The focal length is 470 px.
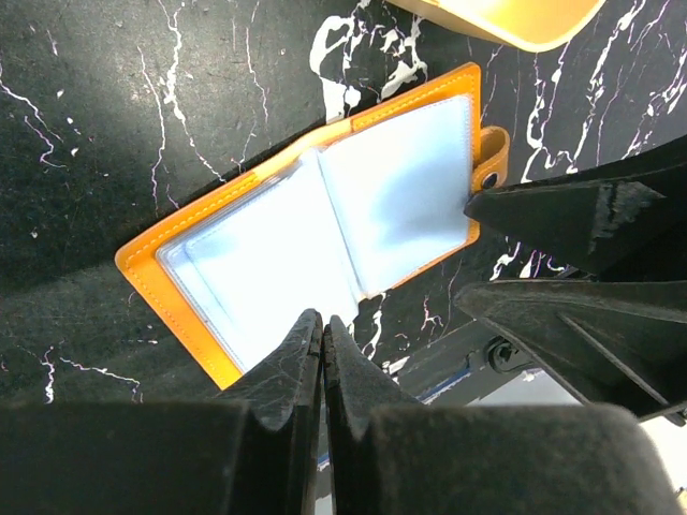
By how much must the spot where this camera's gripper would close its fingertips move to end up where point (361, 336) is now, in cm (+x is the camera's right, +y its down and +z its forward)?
(1.8, 2.7, 12.5)

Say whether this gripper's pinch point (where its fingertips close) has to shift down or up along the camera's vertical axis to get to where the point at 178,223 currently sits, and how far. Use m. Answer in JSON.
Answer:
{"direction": "up", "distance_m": 0.031}

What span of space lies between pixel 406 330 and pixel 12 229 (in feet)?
0.74

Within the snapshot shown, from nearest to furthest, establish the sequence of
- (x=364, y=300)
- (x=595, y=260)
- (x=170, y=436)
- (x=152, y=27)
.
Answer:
(x=170, y=436), (x=152, y=27), (x=595, y=260), (x=364, y=300)

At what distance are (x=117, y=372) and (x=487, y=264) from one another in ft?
0.77

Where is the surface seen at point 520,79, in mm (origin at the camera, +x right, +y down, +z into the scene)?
(89, -89, 236)

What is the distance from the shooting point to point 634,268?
0.21m

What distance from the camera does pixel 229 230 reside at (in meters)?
0.17

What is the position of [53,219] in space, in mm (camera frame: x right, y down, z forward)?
(-90, -12, 140)

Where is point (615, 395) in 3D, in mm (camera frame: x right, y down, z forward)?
(107, 54, 183)

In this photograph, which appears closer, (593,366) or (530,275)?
(593,366)

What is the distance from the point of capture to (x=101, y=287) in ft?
0.53

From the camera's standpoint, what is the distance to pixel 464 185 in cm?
23.4

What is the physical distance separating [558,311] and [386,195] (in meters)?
0.09

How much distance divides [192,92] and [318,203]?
6.6 centimetres

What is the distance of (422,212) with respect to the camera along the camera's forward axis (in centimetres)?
22.7

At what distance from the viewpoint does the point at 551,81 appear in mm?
251

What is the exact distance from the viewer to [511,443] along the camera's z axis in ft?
0.10

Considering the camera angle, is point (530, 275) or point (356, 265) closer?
point (356, 265)

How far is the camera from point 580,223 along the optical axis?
0.21m

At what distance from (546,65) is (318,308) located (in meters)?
0.17

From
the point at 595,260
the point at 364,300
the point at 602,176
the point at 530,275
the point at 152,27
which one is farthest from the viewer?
the point at 530,275

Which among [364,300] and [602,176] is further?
[364,300]

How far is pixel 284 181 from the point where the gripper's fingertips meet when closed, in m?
0.06

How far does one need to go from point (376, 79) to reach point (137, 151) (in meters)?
0.10

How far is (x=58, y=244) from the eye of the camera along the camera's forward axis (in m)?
0.14

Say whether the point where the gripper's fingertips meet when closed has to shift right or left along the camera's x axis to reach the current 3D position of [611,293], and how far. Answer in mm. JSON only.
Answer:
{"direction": "right", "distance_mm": 97}
